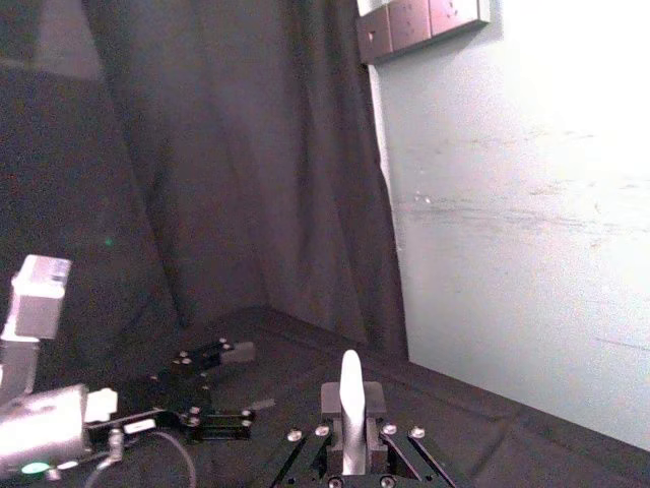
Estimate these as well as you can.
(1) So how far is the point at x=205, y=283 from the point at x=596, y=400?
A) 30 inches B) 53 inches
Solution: A
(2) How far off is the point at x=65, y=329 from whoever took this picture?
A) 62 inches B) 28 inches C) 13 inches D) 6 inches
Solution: B
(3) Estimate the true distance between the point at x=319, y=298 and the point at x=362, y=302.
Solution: 4 inches.
